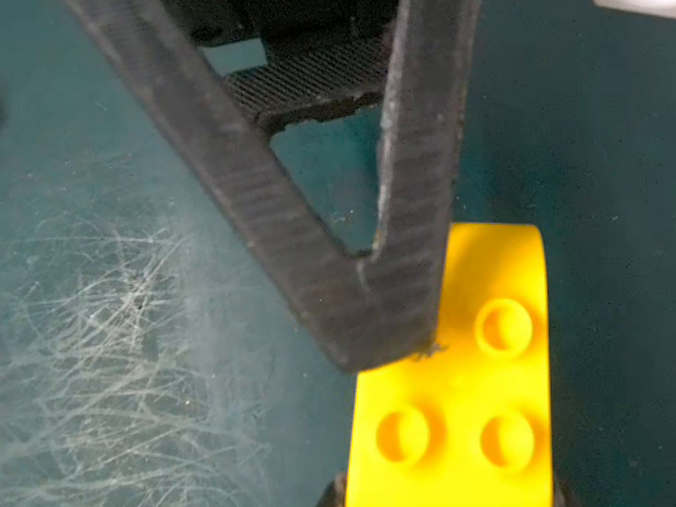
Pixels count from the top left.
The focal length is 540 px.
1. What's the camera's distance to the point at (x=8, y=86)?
9.9 inches.
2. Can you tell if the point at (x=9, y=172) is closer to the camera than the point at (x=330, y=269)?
Nope.
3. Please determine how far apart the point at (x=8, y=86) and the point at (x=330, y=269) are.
9.1 inches.
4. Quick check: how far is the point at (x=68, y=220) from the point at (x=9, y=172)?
1.4 inches.
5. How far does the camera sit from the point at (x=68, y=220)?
9.0 inches.
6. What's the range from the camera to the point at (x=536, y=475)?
3.2 inches.
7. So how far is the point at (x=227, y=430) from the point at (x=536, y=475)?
5.1 inches.
